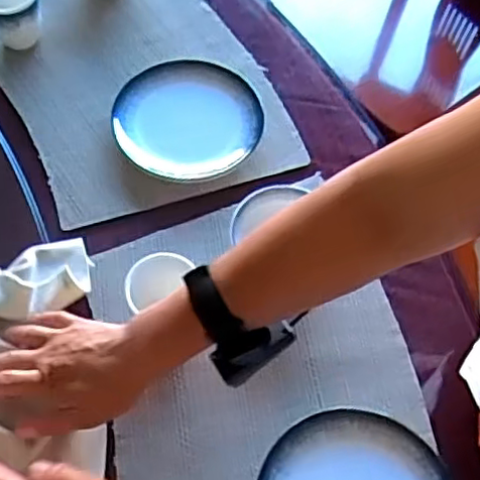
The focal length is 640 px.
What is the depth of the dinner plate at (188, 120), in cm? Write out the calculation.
Edges: (111, 120), (263, 120)
Physical size ~ 18.0 cm
Size in the image = 263 - 111 = 152 px
Depth = focal length * physical size / size in the image = 640 * 18.0 / 152 = 75.8 cm
